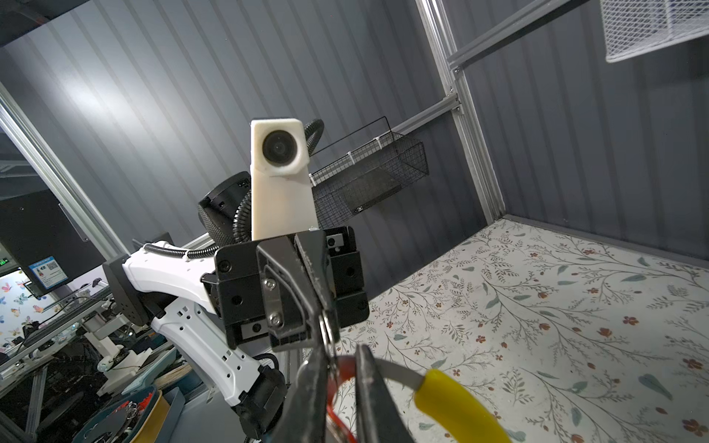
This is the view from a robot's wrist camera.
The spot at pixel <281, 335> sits 6 in from the camera.
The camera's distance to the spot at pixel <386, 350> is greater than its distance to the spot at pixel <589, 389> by 9 in.
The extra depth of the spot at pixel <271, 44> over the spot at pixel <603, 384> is 12 in.
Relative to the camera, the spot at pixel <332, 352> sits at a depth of 4 in.
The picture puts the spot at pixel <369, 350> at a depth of 3 in.
